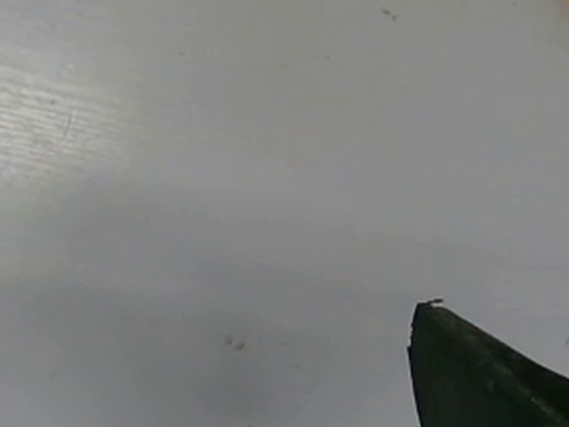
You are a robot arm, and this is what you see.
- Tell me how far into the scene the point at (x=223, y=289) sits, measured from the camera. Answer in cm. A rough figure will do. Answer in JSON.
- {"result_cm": 34}
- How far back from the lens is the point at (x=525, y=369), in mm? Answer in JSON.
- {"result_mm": 109}
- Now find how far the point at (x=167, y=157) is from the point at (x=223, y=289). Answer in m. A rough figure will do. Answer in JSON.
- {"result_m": 0.06}
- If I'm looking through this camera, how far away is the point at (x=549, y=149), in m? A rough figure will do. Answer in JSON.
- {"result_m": 0.38}
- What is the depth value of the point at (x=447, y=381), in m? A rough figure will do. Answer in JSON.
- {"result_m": 0.13}
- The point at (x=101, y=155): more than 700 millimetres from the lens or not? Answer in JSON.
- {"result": false}
